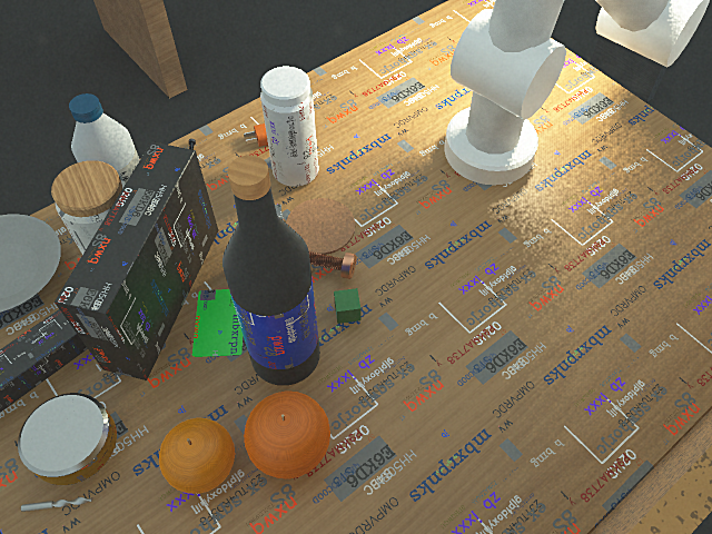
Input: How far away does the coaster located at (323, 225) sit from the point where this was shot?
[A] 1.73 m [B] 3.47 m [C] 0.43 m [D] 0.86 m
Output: D
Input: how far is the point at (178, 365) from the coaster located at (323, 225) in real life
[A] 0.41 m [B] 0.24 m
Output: B
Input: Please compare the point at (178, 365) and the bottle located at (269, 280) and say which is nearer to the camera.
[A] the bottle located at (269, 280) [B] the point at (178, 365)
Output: A
